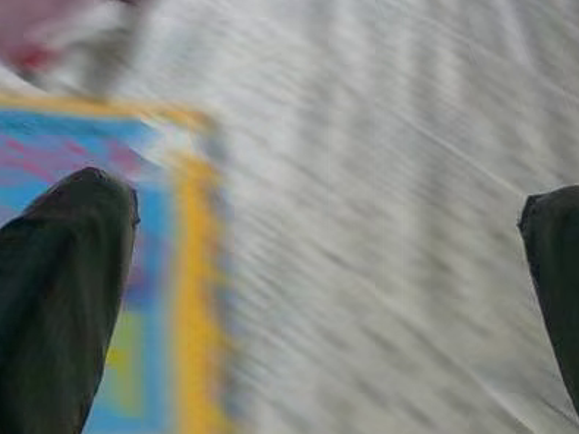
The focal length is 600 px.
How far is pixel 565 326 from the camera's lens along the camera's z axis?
90 mm

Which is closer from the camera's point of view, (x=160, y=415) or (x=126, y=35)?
(x=160, y=415)

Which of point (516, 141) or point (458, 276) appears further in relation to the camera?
point (516, 141)

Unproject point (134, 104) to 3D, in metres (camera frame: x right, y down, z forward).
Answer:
(-0.080, -0.058, 0.301)

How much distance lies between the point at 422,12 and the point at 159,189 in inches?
10.24

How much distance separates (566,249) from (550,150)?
25.7 centimetres

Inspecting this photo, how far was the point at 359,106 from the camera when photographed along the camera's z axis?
0.337 m

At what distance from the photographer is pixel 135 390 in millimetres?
199

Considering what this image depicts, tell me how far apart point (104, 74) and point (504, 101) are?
234 mm

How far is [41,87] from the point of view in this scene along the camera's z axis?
0.981 feet

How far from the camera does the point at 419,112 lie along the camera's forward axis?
0.338 metres

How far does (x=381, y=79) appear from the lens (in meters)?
0.358

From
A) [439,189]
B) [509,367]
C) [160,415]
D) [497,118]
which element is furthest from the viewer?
[497,118]

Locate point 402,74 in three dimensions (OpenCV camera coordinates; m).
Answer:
(0.070, -0.088, 0.364)

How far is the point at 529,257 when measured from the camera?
10.4cm

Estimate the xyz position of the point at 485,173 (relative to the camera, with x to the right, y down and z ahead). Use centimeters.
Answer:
(10.0, -2.2, 30.4)

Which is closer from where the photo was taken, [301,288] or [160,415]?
[160,415]

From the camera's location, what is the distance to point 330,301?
0.795ft

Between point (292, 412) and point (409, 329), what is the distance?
0.190ft

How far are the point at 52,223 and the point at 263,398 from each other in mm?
151

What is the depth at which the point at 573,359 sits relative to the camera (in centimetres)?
8.8

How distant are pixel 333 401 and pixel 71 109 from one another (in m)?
0.186

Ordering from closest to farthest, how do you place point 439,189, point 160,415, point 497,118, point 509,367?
point 160,415
point 509,367
point 439,189
point 497,118
